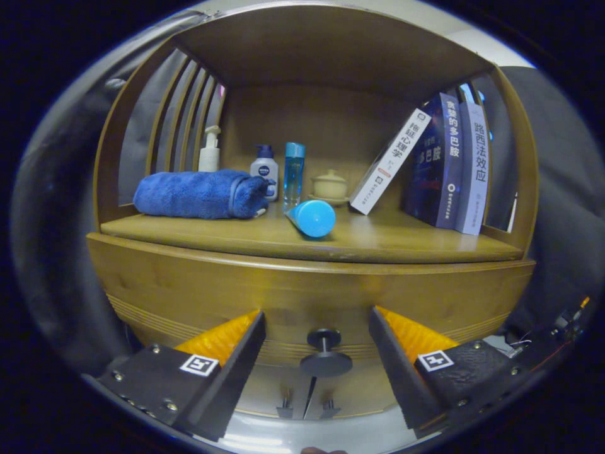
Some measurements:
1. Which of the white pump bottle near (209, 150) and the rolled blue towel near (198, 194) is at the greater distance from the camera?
Probably the white pump bottle.
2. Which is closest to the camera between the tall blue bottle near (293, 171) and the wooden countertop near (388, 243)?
The closer one is the wooden countertop.
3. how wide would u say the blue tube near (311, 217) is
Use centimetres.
Something like 3.4 cm.
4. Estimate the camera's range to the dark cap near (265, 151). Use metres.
Depth: 0.397 m.
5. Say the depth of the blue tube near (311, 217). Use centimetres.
Around 16.2 cm.
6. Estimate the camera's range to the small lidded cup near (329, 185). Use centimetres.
Somewhere near 38.7 cm.
